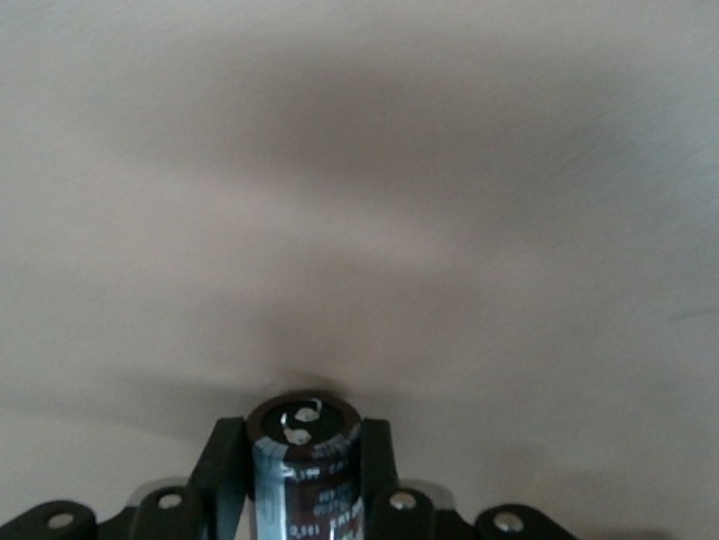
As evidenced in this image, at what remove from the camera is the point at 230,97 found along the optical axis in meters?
0.15

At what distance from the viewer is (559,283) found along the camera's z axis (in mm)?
162

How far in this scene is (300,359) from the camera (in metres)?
0.17

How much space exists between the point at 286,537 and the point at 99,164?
103 millimetres

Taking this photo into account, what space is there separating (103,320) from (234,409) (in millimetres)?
44

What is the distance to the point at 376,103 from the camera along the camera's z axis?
0.15 metres

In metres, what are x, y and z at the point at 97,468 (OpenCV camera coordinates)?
(-0.079, 0.060, 0.181)

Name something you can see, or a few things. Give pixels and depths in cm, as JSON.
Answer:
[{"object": "dark capacitor", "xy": [304, 498], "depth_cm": 14.2}]

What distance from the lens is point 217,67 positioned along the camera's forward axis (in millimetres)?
143

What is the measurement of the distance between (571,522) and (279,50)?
160 mm

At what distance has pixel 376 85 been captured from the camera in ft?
0.48

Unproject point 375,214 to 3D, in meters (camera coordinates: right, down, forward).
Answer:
(0.004, -0.014, 0.156)

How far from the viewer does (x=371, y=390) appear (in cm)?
17.3

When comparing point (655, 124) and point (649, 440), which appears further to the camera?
point (649, 440)

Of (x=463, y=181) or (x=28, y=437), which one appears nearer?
(x=463, y=181)

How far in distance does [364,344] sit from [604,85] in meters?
0.09

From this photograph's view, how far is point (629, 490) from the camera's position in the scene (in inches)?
7.25
